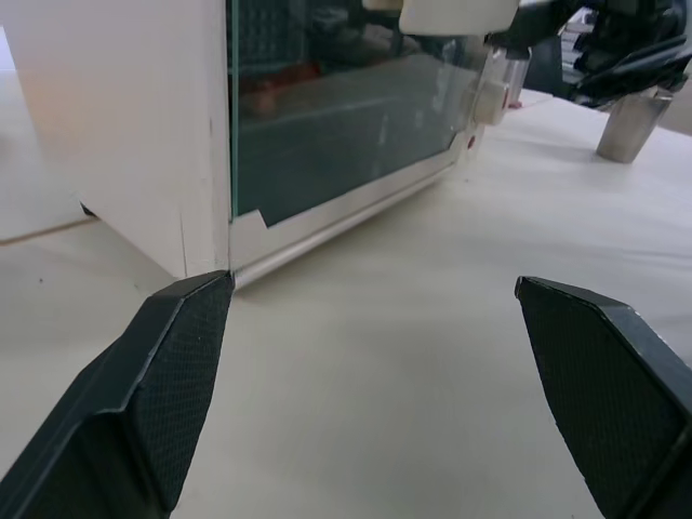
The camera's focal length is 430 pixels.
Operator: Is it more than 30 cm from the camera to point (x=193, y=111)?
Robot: No
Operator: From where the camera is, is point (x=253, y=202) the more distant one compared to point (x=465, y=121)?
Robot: No
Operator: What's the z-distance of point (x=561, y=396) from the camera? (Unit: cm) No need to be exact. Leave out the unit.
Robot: 8
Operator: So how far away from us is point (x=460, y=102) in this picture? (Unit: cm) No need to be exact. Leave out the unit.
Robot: 34
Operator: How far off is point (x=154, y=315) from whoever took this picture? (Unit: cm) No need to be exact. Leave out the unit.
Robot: 7
